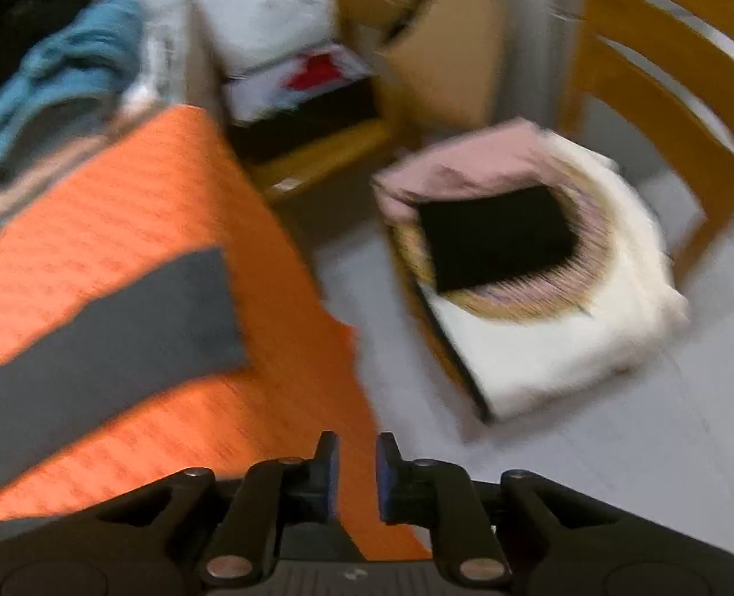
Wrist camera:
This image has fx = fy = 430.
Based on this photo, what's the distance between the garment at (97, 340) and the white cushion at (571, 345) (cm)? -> 55.9 cm
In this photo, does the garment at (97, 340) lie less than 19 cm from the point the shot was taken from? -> No
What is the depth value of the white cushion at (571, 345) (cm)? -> 54.7 cm
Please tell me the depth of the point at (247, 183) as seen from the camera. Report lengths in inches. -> 19.9 in
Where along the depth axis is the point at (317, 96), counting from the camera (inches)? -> 31.2 in
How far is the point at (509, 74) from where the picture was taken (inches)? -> 35.7 in
